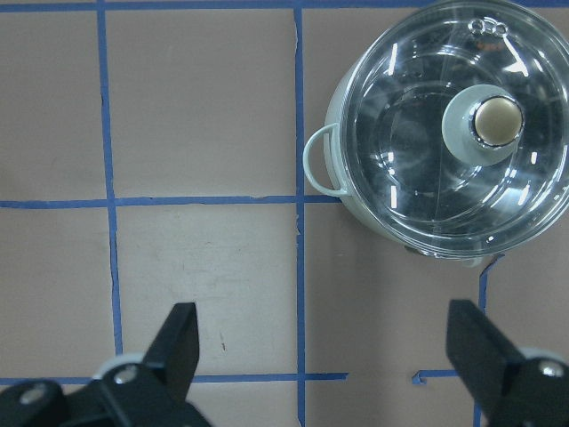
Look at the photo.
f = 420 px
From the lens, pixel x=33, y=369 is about twenty-two inches away.
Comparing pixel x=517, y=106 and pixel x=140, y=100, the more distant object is pixel x=140, y=100.
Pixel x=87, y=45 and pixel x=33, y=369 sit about seventeen inches from each other.
